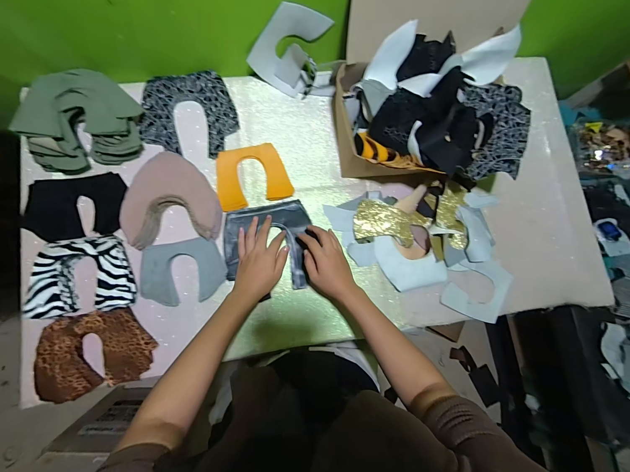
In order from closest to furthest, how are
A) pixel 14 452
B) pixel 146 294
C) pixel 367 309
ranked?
pixel 367 309, pixel 146 294, pixel 14 452

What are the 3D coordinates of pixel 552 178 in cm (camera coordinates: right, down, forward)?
(54.6, -13.2, 62.4)

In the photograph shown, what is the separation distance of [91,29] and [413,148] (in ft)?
1.997

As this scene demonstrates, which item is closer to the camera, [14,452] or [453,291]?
[453,291]

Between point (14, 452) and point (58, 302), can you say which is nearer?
point (58, 302)

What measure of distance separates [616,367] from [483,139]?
0.666 metres

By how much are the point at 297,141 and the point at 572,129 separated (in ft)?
2.479

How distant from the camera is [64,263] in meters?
0.488

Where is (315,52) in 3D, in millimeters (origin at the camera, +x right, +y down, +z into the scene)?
(0, -380, 563)

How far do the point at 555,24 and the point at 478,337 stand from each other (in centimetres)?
114.3

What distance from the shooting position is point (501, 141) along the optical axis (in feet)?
1.650

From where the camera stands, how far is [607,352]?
0.682 meters

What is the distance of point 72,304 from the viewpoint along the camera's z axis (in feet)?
1.630

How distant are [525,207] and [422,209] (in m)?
0.263

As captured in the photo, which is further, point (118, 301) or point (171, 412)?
point (118, 301)

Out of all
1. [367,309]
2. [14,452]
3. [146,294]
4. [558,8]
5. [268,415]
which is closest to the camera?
[268,415]

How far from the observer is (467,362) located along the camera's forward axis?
122.3 cm

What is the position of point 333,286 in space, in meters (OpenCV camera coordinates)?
(0.032, 0.085, 0.460)

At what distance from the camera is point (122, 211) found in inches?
20.04

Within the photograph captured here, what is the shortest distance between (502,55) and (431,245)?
1.286 feet

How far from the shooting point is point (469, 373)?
3.993ft

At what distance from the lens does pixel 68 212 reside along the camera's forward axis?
1.723 feet

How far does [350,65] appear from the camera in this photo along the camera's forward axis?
52.6 centimetres
